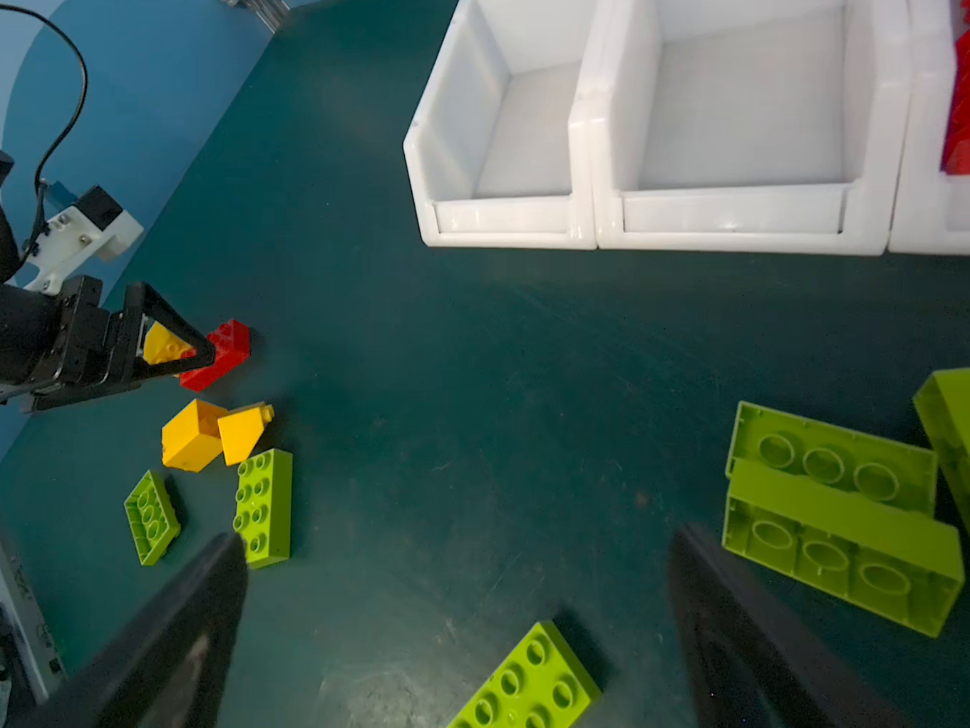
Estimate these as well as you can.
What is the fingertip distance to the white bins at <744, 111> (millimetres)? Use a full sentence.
The distance from the fingertips to the white bins at <744, 111> is 311mm.

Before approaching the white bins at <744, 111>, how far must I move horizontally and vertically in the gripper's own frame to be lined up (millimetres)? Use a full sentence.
In the tool frame, pointing the fingers straight at the white bins at <744, 111> calls for a shift of 182mm right and 52mm up.

